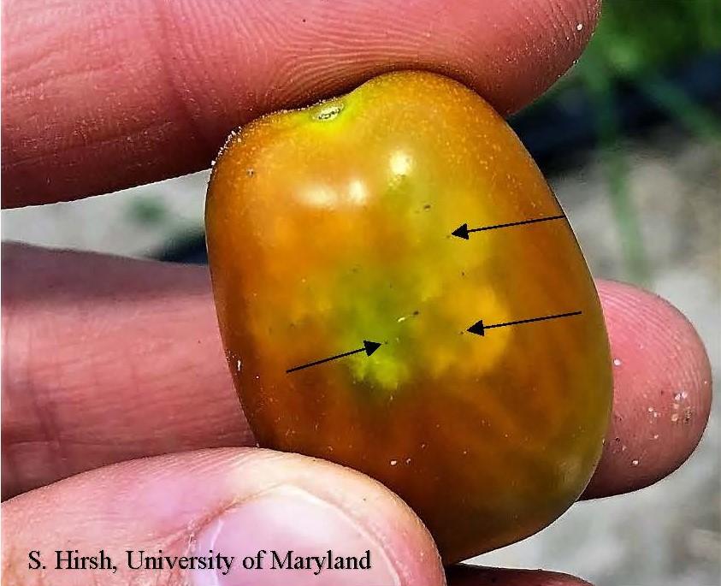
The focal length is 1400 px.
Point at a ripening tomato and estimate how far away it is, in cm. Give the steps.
Position in the image: (418, 298)
Edges: (288, 113), (545, 523)
Size in pixels = sqrt((545 - 288)^2 + (523 - 113)^2) = 484 px
True size: about 3.8 cm
Depth = focal length * true size / size in pixels = 1400 * 3.8 / 484 = 11.0 cm
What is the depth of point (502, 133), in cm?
11.4
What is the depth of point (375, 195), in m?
0.107
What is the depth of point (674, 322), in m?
0.150
